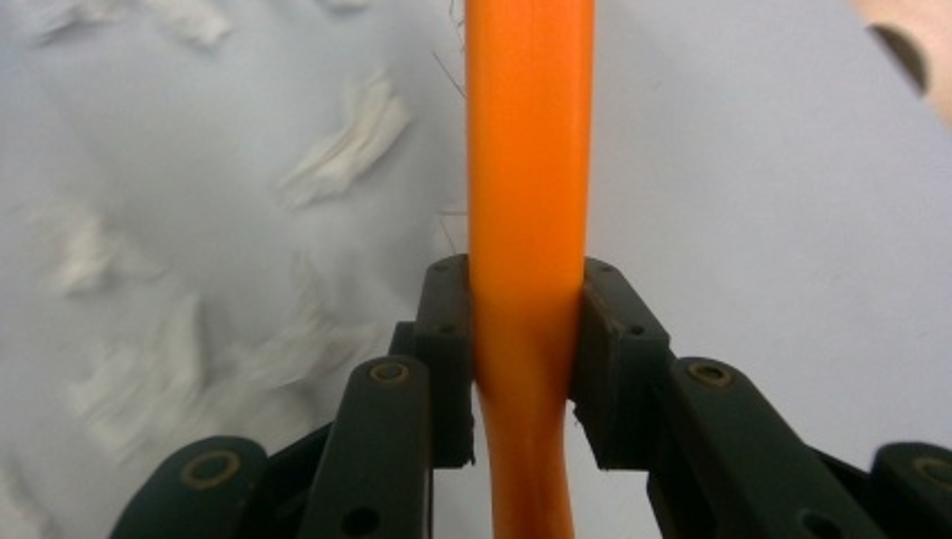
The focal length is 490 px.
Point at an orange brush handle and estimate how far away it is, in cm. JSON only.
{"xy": [526, 34], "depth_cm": 7.8}
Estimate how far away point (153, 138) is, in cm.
18.5
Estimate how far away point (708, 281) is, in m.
0.200
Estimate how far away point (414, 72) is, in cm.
19.6
